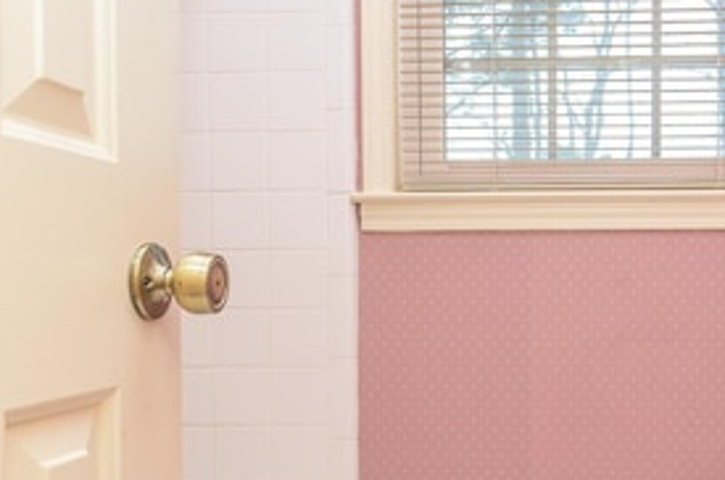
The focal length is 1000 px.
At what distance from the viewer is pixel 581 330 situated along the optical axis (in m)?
1.80

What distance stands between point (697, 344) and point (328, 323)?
2.24 ft

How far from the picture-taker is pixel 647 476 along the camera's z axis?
1754 mm

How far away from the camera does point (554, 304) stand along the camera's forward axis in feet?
5.94

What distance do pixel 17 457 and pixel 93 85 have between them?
26 cm

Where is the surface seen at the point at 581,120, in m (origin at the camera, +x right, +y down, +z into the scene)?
(0.41, -0.22, 1.83)

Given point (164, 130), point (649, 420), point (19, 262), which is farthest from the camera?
point (649, 420)

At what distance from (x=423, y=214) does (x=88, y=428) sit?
1.19 m

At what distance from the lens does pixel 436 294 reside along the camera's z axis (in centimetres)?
186

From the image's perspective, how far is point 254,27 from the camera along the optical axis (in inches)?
76.5

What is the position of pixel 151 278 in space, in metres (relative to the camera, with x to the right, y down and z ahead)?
(-0.15, 0.03, 0.77)

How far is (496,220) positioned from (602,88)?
0.31 metres

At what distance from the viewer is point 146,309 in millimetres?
778

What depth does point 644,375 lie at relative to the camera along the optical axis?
1.77m

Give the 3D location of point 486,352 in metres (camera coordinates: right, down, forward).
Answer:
(0.23, 0.21, 1.83)

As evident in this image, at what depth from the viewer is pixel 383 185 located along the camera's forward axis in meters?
1.88

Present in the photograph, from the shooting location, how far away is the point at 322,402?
74.3 inches

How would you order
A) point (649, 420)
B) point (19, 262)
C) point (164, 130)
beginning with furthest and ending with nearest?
point (649, 420) → point (164, 130) → point (19, 262)

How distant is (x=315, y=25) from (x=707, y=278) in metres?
0.86

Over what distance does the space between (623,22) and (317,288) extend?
0.75 m

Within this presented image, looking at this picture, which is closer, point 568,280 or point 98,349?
point 98,349

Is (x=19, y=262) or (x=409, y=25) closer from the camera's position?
(x=19, y=262)

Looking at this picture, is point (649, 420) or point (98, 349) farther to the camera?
point (649, 420)
